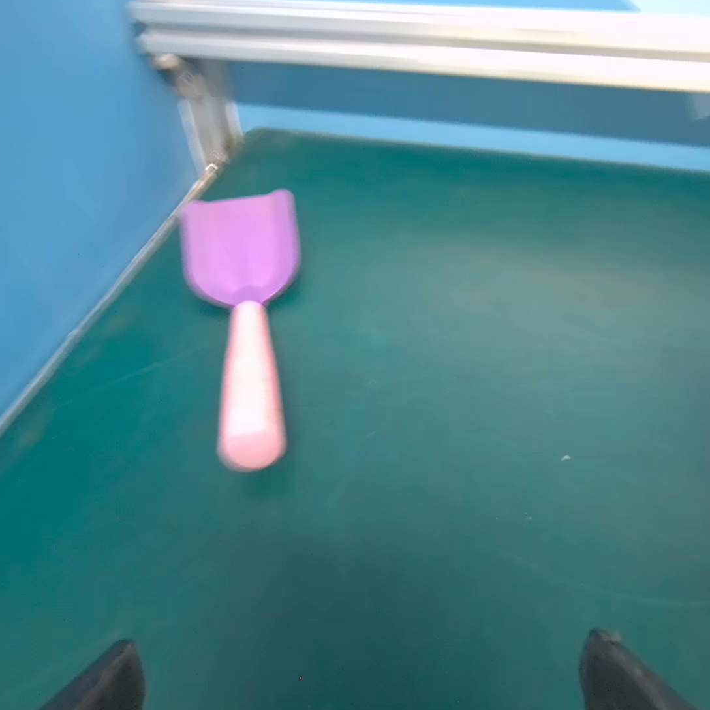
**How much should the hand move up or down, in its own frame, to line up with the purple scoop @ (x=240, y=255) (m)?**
Move 0.038 m up.

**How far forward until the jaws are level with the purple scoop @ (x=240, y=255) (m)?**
I'd say 0.205 m.

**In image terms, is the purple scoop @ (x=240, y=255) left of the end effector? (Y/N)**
Y

